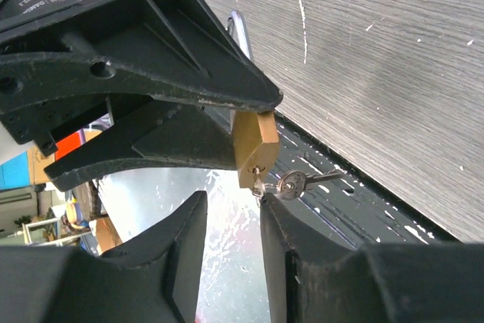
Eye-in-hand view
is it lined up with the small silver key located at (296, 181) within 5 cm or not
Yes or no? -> yes
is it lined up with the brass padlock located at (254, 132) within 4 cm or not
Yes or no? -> yes
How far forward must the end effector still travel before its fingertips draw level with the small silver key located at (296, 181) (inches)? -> approximately 0.4 in
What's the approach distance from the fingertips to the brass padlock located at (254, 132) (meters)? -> approximately 0.023 m
